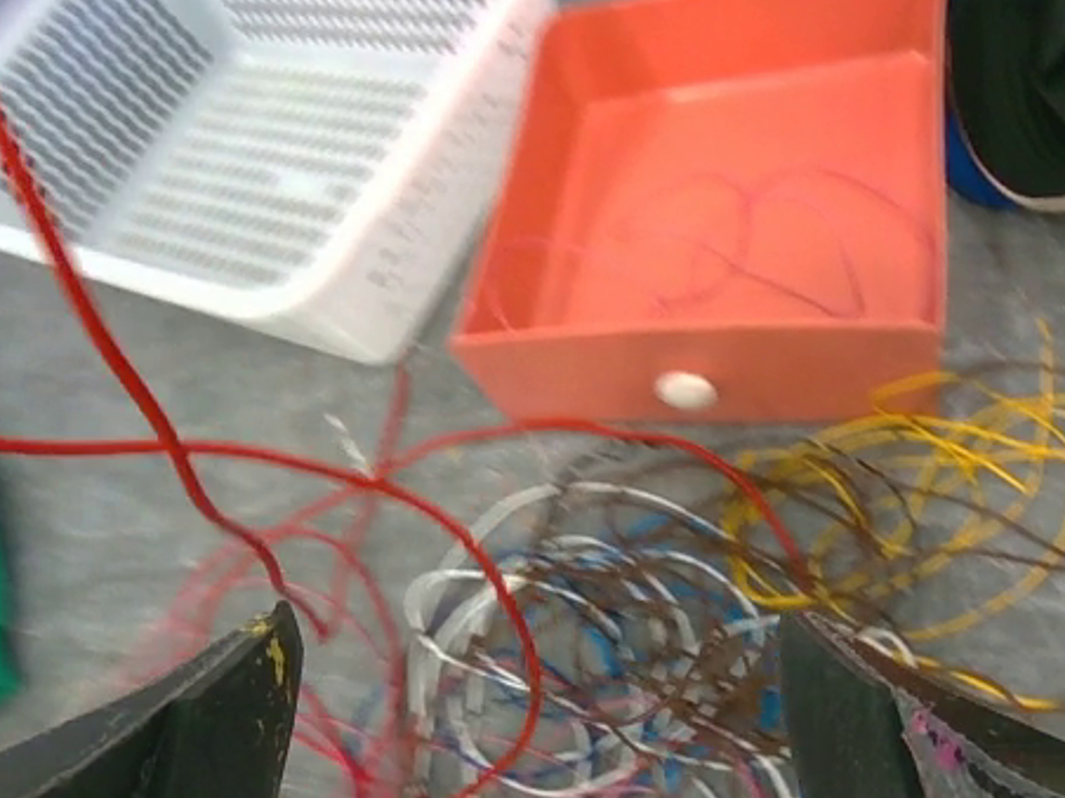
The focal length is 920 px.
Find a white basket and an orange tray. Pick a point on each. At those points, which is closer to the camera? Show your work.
White basket: pixel (262, 128), depth ≈ 58.2 cm
Orange tray: pixel (719, 234), depth ≈ 42.5 cm
Depths: 42.5 < 58.2
Answer: orange tray
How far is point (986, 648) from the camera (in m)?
0.314
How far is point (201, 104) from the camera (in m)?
0.617
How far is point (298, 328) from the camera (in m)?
0.409
